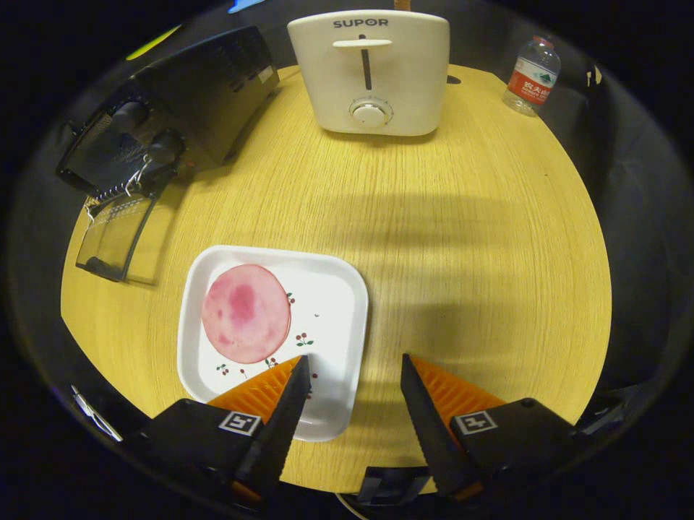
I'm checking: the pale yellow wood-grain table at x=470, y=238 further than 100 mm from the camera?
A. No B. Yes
B
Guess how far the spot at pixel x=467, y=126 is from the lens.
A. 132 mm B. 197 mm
B
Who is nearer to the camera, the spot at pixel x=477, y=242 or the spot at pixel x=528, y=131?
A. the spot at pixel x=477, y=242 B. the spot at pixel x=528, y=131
A
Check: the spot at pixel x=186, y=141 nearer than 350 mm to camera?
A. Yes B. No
A
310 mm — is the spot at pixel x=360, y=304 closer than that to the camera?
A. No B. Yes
B
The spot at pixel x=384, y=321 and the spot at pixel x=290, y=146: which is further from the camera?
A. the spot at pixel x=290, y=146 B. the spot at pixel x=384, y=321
A
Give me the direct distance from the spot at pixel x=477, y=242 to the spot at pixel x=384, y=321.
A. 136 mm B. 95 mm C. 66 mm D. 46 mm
B
